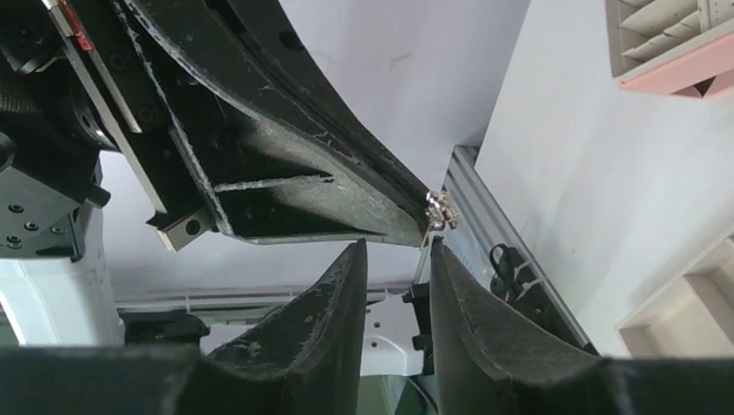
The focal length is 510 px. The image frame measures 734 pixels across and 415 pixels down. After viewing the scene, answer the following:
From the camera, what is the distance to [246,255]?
31.09 inches

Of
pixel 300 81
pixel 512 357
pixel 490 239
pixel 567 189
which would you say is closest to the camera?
pixel 512 357

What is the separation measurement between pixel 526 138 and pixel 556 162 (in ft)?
0.215

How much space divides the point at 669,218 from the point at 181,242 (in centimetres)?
35.1

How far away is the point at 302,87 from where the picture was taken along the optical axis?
0.162 meters

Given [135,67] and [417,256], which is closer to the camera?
[135,67]

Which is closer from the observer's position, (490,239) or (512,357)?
(512,357)

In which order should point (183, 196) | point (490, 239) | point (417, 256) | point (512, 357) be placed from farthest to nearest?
point (417, 256), point (490, 239), point (183, 196), point (512, 357)

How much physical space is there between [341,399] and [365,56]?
600 mm

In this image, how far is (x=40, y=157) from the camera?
9.79 inches

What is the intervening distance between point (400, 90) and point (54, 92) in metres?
0.497

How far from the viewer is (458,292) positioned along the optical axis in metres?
0.101

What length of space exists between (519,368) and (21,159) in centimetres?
25.2

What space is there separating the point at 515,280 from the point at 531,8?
0.308 m

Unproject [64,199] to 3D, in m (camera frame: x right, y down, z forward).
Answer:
(-0.145, -0.004, 0.254)

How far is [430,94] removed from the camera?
0.691 metres

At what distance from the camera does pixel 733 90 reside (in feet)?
1.056

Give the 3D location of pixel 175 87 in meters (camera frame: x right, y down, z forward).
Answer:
(-0.062, -0.039, 0.168)

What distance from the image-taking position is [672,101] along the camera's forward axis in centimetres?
37.2

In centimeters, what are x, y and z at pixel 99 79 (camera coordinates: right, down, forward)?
(-8.6, -4.2, 16.9)

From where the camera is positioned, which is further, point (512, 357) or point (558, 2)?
point (558, 2)

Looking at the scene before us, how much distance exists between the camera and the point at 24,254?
283 millimetres

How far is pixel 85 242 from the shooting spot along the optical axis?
303 millimetres
